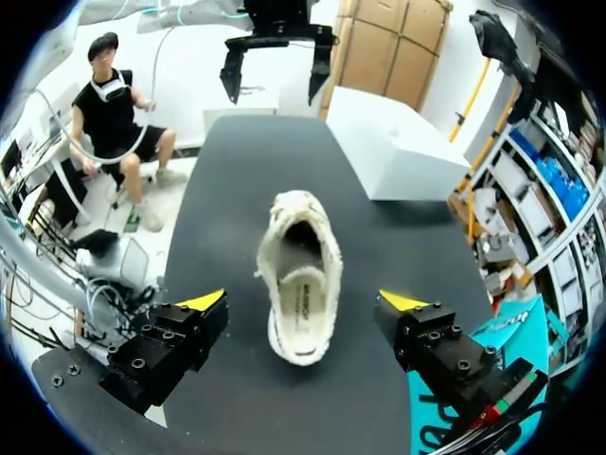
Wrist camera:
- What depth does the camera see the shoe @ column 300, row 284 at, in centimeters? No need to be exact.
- 25 centimeters
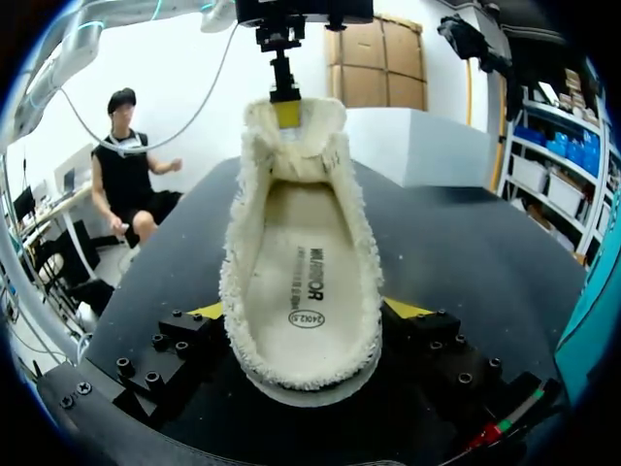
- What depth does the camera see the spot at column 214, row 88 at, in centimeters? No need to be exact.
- 109 centimeters
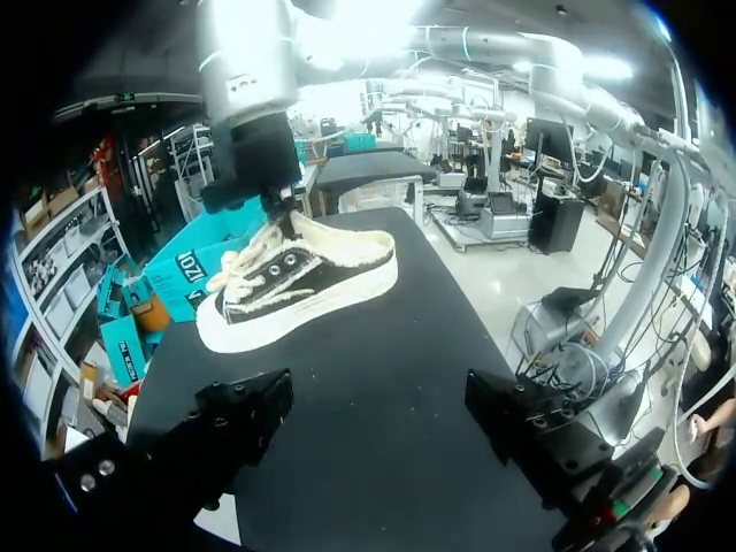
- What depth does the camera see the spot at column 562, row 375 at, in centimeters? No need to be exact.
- 76 centimeters
